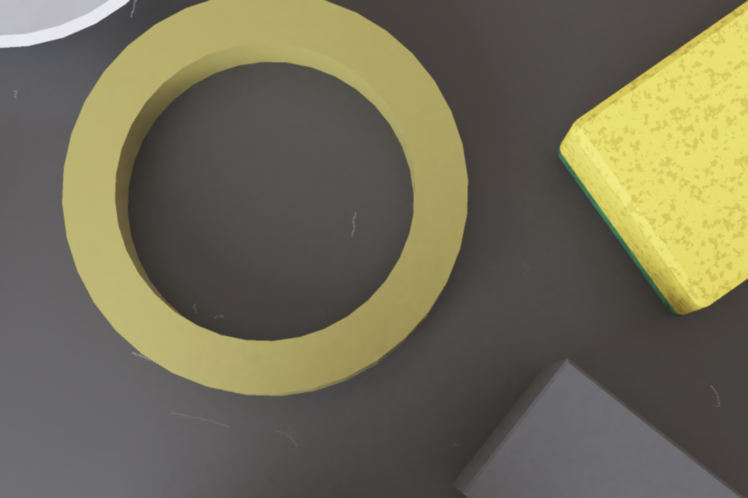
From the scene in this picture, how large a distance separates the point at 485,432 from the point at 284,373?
0.193 ft

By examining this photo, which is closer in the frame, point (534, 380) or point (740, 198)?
point (740, 198)

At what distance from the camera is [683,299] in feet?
1.52

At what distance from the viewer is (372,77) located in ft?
1.55

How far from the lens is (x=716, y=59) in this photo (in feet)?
1.50

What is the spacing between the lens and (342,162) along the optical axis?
49.5cm

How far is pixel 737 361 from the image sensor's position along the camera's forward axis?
0.49 metres

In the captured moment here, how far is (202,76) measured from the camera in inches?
19.45

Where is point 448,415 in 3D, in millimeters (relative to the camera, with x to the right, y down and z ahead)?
(20, 44, 489)

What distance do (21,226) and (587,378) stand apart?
6.37 inches

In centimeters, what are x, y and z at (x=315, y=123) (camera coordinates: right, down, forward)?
(-1.5, -3.4, 49.6)

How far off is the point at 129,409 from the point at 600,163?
0.14 m

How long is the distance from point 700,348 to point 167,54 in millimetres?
159

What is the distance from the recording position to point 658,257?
459mm

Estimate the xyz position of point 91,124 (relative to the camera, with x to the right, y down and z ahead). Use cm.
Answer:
(-7.2, -3.2, 47.2)

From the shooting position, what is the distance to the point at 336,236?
49.4cm

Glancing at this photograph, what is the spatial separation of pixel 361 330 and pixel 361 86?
2.58 inches

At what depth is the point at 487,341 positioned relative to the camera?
1.610ft

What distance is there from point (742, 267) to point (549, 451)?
70 mm

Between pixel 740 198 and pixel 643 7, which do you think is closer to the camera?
pixel 740 198
